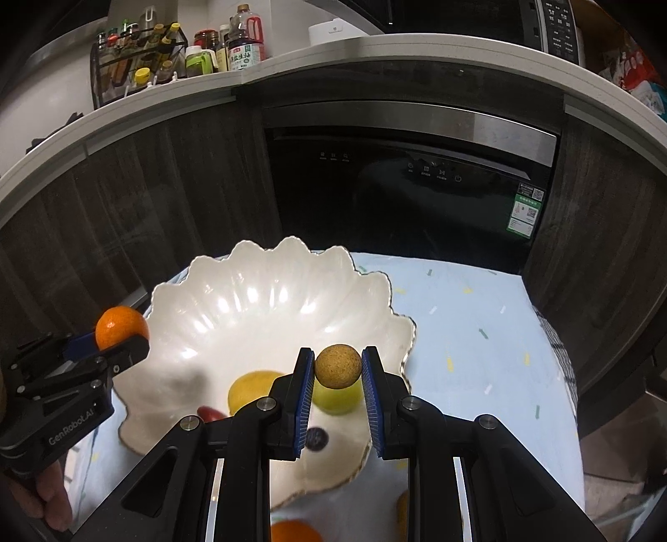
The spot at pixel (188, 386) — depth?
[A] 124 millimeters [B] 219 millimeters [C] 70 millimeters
B
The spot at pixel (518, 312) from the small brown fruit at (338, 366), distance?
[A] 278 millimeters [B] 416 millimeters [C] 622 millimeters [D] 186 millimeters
A
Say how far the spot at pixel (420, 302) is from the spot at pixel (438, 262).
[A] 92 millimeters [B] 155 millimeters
A
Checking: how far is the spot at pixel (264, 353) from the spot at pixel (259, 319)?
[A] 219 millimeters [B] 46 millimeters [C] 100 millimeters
B
